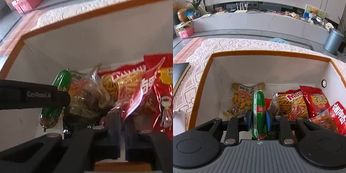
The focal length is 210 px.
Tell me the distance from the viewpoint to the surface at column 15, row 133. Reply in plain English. Looks like 31 centimeters.
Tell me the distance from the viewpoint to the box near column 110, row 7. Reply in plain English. Looks like 27 centimeters.
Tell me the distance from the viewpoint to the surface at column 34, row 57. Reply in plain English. Looks like 37 centimeters.
